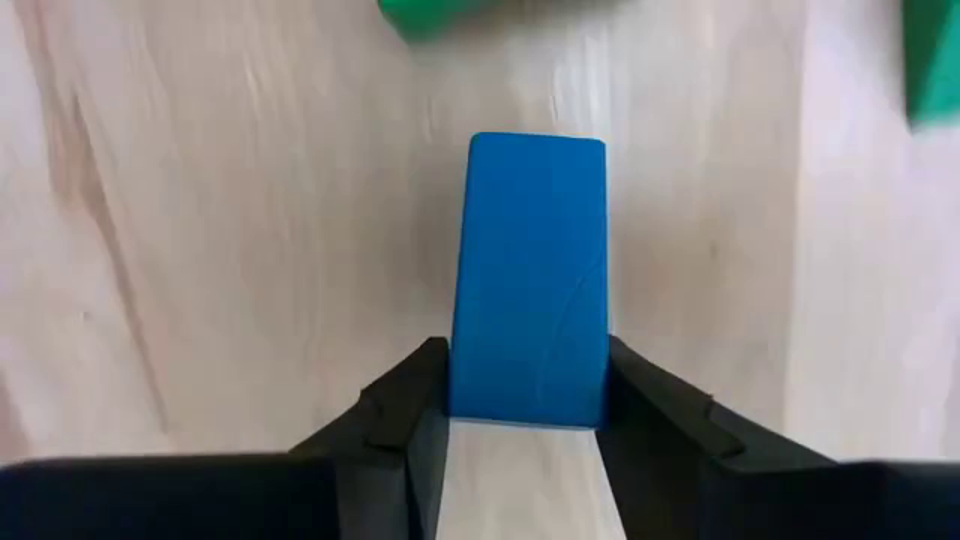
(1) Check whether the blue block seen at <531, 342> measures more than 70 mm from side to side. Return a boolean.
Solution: false
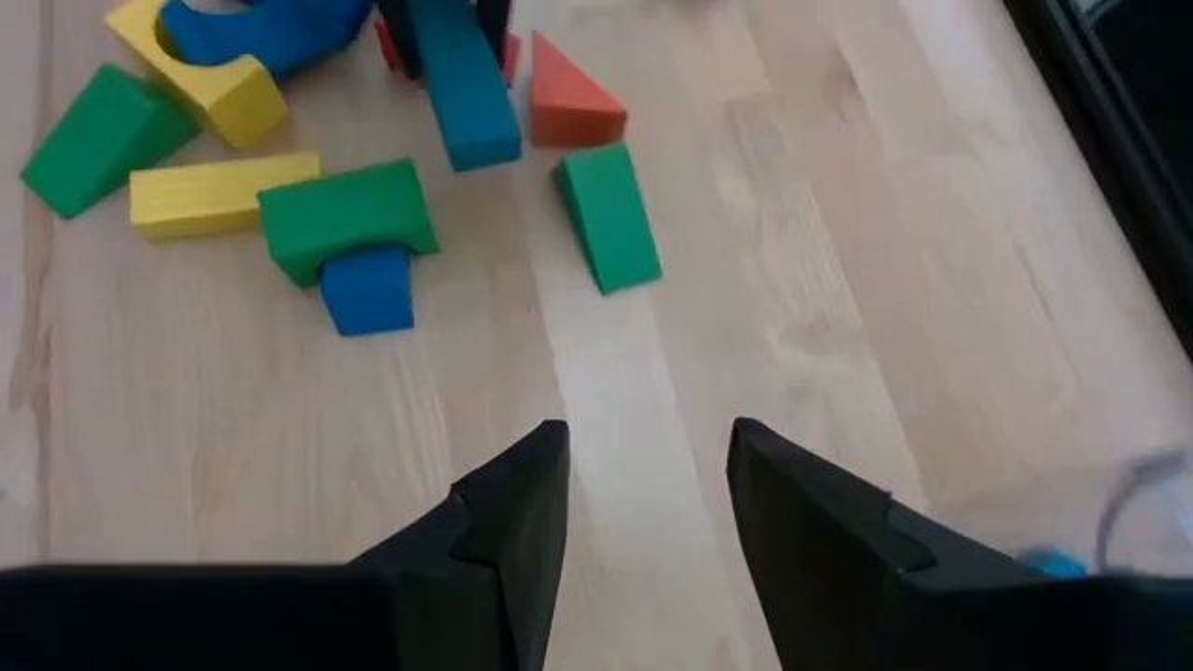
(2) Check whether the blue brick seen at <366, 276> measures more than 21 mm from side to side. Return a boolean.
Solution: true
